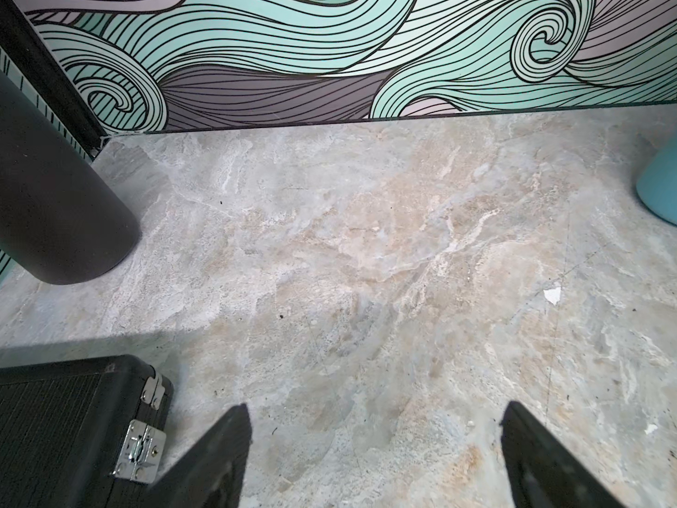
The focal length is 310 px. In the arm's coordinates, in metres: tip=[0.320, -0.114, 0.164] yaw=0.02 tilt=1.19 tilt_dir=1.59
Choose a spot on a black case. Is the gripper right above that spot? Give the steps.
Black case: pixel (31, 424)
Where the gripper would land: (380, 478)
Gap right in the image ~ -0.204 m
Gap up in the image ~ 0.019 m
Image right, in the arm's axes = (cos(yaw), sin(yaw)) = (cos(0.02), sin(0.02)) = (1.000, 0.020)
Image up, in the arm's axes = (-sin(yaw), cos(yaw)) = (-0.020, 1.000)
Move = gap right * image right + gap up * image up = -0.204 * (1.000, 0.020) + 0.019 * (-0.020, 1.000) = (-0.204, 0.015) m
Goal = tip + move = (0.320, -0.114) + (-0.204, 0.015) = (0.116, -0.099) m
Distance to move = sqrt((-0.204)**2 + 0.015**2) = 0.205 m
Lined up (within 0.02 m)? 0.205 >= 0.02, so no
